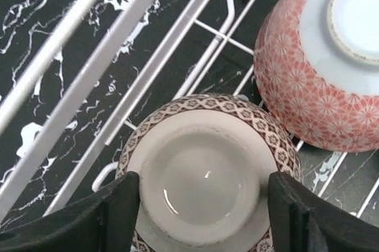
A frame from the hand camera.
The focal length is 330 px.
Question: Where does the pink bowl located at column 355, row 48 sit laterally compared with the fingertips?
Answer: right: 2.8in

Question: What forward advance puts the fingertips level with the pink bowl located at column 355, row 48?
Answer: around 1.8in

